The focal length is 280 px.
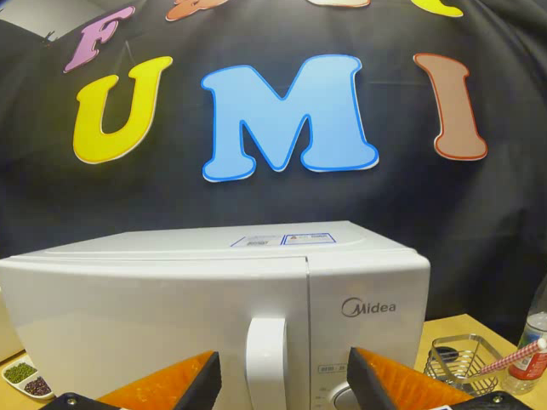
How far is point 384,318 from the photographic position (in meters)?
0.134

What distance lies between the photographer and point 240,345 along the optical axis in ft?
0.463

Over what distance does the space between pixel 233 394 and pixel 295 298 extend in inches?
3.73

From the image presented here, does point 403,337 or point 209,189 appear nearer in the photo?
point 403,337

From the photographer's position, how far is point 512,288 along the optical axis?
0.407 meters

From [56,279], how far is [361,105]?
1.836 ft

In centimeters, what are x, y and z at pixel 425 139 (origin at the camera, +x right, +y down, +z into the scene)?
(29.4, -16.0, 47.9)

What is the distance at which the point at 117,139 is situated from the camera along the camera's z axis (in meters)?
0.577

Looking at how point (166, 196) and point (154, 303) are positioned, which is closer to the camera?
point (154, 303)

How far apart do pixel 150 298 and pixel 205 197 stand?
0.422 metres

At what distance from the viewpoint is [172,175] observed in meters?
0.563

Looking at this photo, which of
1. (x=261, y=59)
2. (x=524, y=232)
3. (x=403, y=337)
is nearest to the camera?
(x=403, y=337)

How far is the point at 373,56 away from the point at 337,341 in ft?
2.033

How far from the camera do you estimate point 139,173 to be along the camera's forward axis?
0.570m

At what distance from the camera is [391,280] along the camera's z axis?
0.133 m

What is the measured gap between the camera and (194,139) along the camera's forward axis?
22.04 inches

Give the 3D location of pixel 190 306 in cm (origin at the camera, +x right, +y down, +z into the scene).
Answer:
(-4.8, 6.5, 14.3)

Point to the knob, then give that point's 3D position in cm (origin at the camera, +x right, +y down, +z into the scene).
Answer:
(343, 398), at (4.4, 14.0, 13.2)
